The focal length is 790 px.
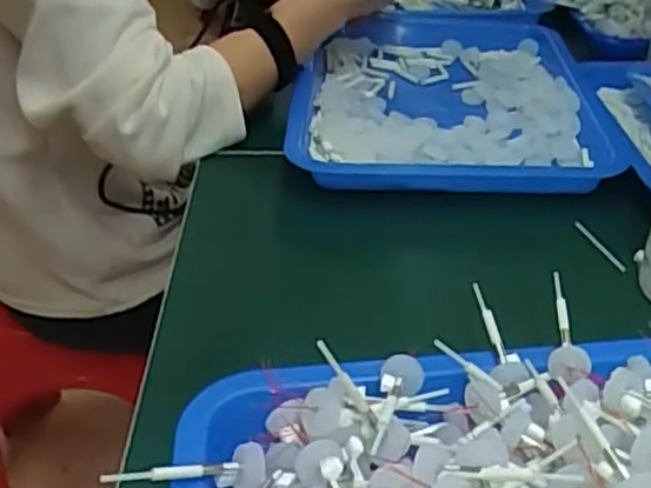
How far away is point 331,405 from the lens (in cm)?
35.4

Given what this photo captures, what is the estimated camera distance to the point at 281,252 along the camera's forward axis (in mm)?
597

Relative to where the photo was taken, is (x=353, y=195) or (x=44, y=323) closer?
(x=353, y=195)

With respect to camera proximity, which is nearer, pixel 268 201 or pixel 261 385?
pixel 261 385

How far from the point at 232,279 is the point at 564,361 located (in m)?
0.302

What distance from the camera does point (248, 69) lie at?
69.5cm

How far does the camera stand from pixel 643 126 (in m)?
0.662

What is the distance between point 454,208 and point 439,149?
60mm

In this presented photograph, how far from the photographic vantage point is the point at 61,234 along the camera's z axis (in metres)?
0.804

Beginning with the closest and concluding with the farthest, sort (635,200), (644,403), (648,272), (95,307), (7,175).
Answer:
(644,403), (648,272), (635,200), (7,175), (95,307)

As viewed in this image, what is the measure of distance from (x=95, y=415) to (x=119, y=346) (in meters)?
0.519

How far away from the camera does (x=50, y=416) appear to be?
4.581 ft

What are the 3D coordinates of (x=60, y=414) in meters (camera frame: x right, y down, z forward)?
(-0.434, 0.283, 1.398)

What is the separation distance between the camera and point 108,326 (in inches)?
33.97

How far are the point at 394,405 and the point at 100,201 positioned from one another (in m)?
0.518

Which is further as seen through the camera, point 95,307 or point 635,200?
point 95,307

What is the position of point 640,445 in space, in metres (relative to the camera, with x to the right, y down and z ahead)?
(0.137, 0.088, 0.329)

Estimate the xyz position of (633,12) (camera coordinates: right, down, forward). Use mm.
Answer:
(338, -256, 821)

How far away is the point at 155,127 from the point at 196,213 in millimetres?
74

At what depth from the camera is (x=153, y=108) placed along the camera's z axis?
592 mm

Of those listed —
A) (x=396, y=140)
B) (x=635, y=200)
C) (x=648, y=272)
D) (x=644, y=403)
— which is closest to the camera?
(x=644, y=403)

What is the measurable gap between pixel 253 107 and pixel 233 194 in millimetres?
144

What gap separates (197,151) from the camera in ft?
2.073
